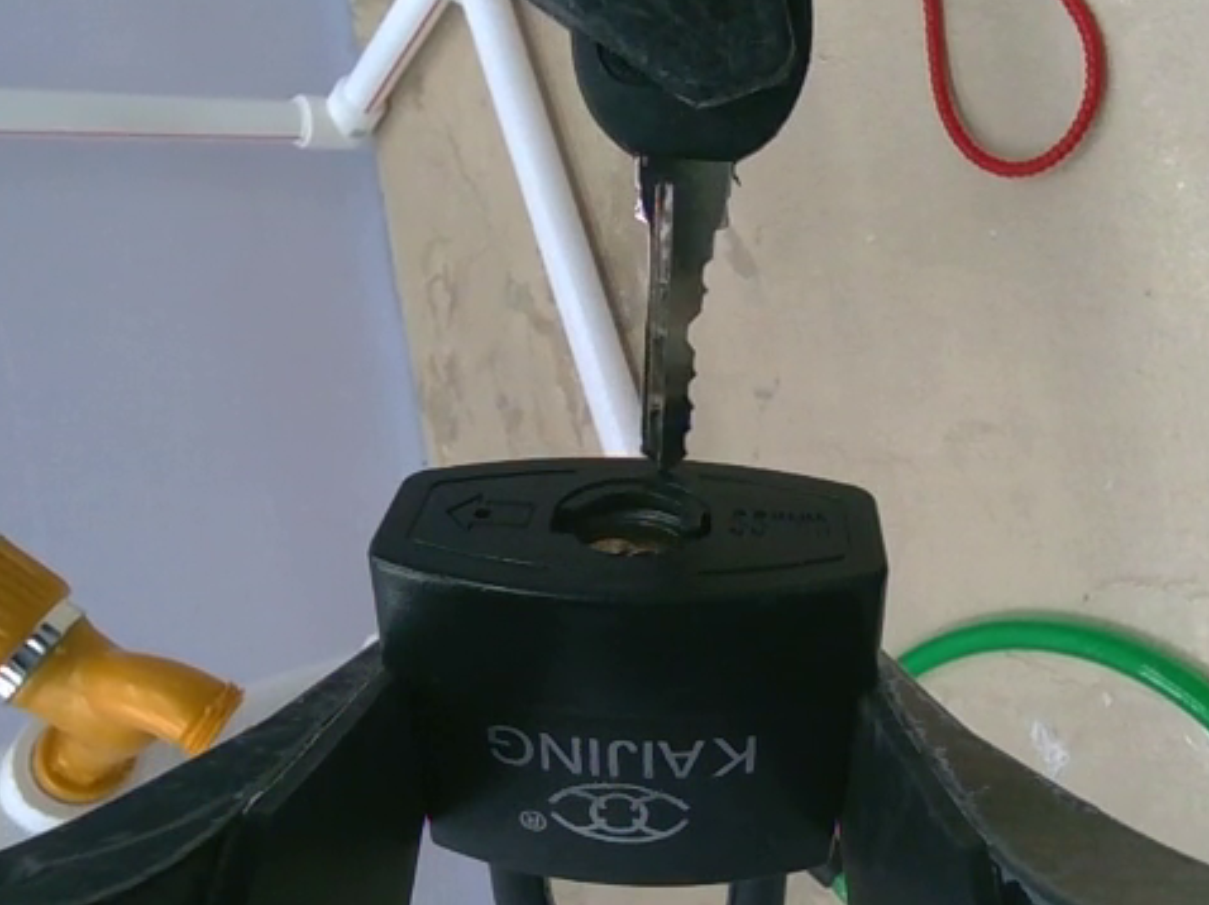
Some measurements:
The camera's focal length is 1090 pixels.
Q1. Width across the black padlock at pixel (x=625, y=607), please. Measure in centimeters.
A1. approximately 5.2cm

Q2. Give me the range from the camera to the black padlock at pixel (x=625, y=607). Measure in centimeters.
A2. approximately 10.9cm

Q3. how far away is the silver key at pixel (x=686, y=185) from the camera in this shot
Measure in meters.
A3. approximately 0.123m

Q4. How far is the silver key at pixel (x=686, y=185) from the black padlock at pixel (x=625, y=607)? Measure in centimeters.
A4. approximately 4.8cm

